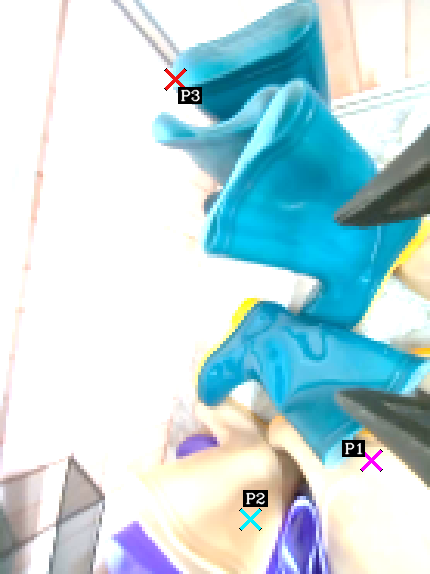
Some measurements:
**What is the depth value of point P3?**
Looks like 12.5 in.

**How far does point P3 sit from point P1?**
Best guess: 19.0 in.

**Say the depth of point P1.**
Looks like 9.3 in.

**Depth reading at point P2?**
The depth is 10.4 in.

